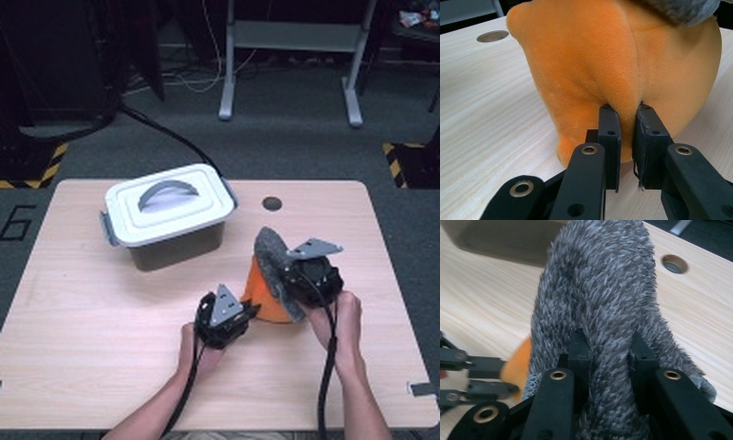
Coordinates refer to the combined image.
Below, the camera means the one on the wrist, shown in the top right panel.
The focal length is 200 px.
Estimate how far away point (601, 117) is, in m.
0.086
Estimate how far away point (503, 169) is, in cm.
14.1
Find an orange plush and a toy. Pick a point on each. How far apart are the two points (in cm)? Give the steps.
Orange plush: at (615, 59), depth: about 9.6 cm
Toy: at (628, 112), depth: about 9.1 cm
Gap in the image plane: about 2.6 cm
Depth gap = 9.6 - 9.1 = 0.5 cm
Total distance = sqrt(gap in the image plane^2 + depth gap^2) = sqrt(2.6^2 + 0.5^2) = 2.6 cm
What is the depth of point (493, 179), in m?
0.135
